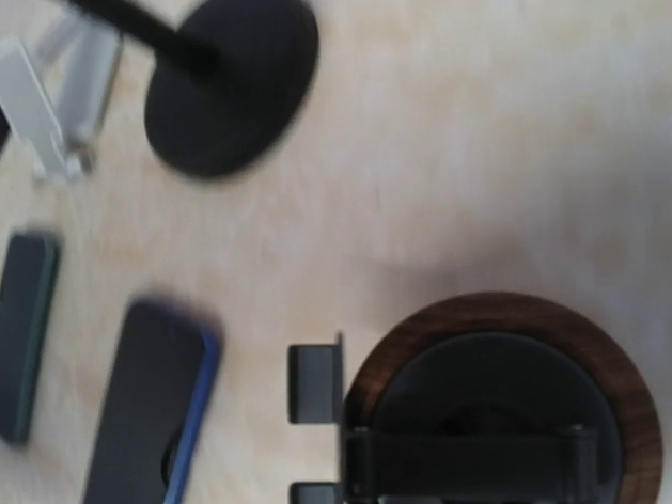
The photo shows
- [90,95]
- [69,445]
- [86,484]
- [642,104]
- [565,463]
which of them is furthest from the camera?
[90,95]

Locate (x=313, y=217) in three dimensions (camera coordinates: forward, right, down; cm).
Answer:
(23.4, -1.0, -1.5)

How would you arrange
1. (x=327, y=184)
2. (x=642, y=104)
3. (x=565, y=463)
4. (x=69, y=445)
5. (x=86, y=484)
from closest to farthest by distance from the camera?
(x=565, y=463) → (x=642, y=104) → (x=327, y=184) → (x=86, y=484) → (x=69, y=445)

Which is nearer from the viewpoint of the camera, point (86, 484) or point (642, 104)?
point (642, 104)

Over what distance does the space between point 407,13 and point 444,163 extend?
0.246 ft

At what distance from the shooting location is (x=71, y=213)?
1.140ft

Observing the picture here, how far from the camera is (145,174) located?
1.006 feet

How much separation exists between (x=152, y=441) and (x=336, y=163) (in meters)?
0.160

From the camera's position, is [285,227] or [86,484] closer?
[285,227]

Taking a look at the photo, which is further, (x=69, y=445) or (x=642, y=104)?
(x=69, y=445)

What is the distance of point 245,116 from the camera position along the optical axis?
0.248 m

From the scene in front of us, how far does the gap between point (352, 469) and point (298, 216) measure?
13.6 cm

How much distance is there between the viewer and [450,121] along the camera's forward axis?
0.677 feet

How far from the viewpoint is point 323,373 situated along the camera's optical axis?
15.2 cm

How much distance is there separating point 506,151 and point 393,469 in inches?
4.83

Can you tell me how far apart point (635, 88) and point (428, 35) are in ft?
0.287

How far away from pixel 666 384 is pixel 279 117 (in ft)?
0.618

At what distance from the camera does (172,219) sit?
0.935ft

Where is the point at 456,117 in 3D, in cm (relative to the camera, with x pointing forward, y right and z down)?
(20.5, 4.7, -5.2)

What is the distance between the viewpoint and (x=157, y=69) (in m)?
0.294

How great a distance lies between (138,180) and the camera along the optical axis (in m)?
0.310

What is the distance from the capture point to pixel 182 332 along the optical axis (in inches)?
9.81

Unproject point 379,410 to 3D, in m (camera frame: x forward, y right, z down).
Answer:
(0.152, 0.013, 0.045)
